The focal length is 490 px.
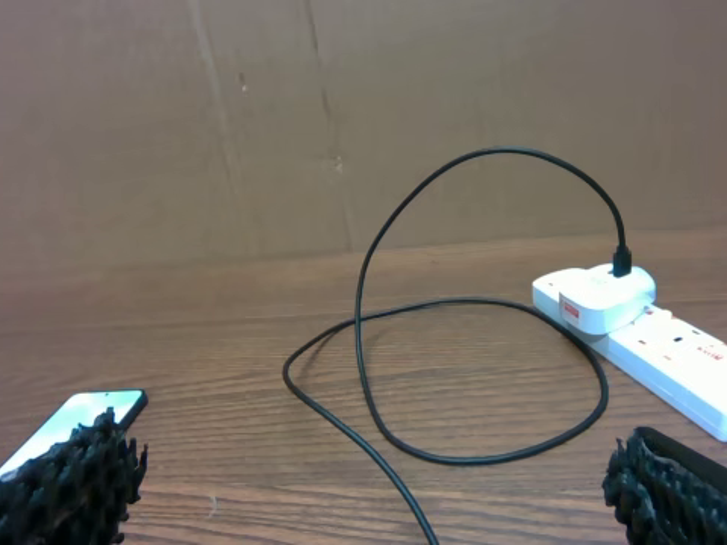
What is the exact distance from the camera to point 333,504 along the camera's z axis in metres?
0.305

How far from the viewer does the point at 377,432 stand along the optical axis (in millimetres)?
354

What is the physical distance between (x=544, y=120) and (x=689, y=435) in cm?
37.1

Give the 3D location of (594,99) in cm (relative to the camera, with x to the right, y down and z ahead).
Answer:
(25.6, -19.2, 52.8)

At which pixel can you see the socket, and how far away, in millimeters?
(694,364), 320 millimeters

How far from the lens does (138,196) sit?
0.692 metres

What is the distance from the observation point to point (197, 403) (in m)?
0.421

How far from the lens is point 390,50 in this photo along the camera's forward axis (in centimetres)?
55.0

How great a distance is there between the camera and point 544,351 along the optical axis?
0.401 metres

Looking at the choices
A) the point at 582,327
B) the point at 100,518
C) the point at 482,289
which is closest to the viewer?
the point at 100,518

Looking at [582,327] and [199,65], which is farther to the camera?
[199,65]

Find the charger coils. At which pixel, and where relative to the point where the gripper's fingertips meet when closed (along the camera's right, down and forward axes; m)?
(474, 300), offset (0.109, -0.006, 0.398)

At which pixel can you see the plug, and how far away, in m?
(595, 295), 0.366 m

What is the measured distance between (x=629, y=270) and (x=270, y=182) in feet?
1.452

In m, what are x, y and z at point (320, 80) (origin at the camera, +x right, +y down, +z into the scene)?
(-0.050, -0.226, 0.579)

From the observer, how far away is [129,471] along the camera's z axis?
0.316 ft

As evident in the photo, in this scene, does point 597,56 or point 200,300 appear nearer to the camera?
point 597,56

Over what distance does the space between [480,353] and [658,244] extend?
0.277m

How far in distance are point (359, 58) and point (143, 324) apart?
1.285 ft

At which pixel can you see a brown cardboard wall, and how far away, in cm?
(359, 123), 59.1 cm

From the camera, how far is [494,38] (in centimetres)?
52.3
